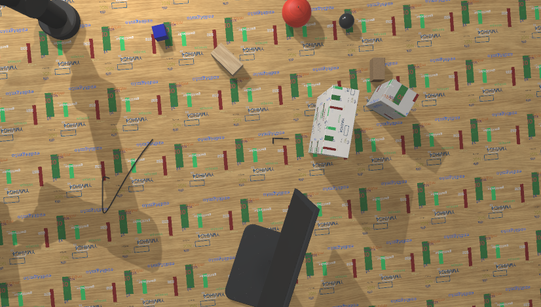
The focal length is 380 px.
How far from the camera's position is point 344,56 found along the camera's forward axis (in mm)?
1087

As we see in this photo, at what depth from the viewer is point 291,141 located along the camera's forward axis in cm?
108.4

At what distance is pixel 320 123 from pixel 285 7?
13.00 inches

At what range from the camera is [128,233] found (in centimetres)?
106.6

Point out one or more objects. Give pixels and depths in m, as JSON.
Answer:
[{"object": "monitor", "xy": [282, 262], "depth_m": 0.780}, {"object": "ball", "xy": [346, 21], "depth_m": 1.044}, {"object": "box", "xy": [377, 69], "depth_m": 1.055}]

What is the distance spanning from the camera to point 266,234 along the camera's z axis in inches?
42.30

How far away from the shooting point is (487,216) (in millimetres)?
1114

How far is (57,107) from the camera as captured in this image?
1.052m

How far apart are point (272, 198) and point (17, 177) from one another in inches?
27.74

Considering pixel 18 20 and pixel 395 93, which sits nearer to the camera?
pixel 395 93

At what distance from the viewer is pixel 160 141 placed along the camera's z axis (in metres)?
1.066

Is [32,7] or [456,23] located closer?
[32,7]

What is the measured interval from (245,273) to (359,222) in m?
0.351

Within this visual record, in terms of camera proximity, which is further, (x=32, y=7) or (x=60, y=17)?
(x=60, y=17)

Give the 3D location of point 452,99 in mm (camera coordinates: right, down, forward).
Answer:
(522, -155, 1104)

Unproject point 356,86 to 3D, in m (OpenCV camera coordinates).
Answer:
(0.245, -0.189, 1.090)

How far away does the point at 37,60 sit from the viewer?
104.7 centimetres

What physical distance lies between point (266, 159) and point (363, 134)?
11.22 inches
